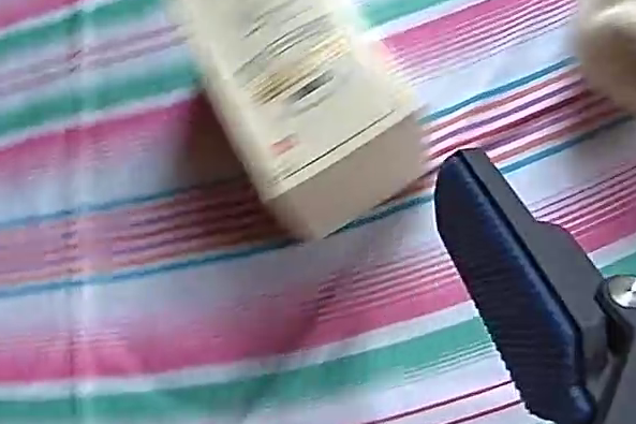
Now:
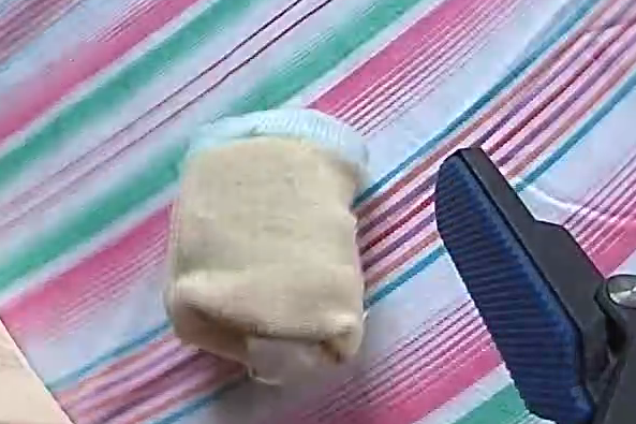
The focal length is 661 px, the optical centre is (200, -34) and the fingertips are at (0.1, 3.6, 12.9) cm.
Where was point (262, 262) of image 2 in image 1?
out of view
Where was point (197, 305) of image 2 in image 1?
[629, 27]
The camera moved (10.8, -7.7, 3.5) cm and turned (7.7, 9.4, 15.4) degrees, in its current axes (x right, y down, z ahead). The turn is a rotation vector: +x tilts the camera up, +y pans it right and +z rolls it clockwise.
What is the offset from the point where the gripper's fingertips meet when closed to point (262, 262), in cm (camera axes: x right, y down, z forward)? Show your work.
Match in image 1: out of view, so can't triangulate
Estimated depth ≈ 15.7 cm
Right of the camera ≈ 1.6 cm
Down from the camera ≈ 7.6 cm
From the fingertips = (right, down, depth) - fingertips = (1.6, 7.6, 15.7) - (0.1, 3.6, 12.9) = (1.5, 4.0, 2.8) cm
Is that point where the fingertips would close? no
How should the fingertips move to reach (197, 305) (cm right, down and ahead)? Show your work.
Match in image 1: (629, 27)
Lens distortion: too large to triangulate
Estimated depth ≈ 15.8 cm
Right of the camera ≈ -0.1 cm
Down from the camera ≈ 8.9 cm
From the fingertips = (right, down, depth) - fingertips = (-0.1, 8.9, 15.8) - (0.1, 3.6, 12.9) = (-0.2, 5.3, 2.9) cm
Is that point where the fingertips would close? no
